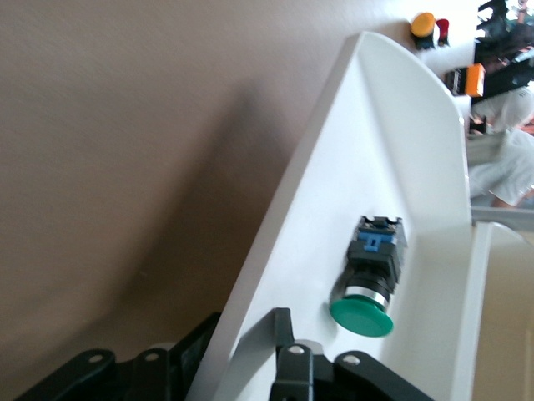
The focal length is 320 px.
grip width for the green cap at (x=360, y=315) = 4 centimeters
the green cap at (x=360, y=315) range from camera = 19 centimeters
